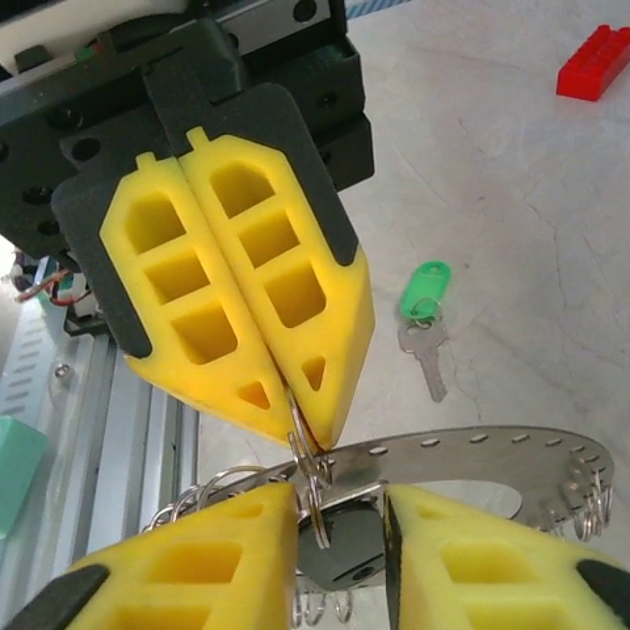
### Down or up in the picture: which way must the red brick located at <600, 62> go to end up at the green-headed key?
down

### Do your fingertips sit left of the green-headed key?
yes

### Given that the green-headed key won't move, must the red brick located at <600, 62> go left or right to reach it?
left

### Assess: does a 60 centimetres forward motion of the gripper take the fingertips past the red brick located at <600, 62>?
yes

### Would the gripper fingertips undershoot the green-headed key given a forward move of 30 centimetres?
no

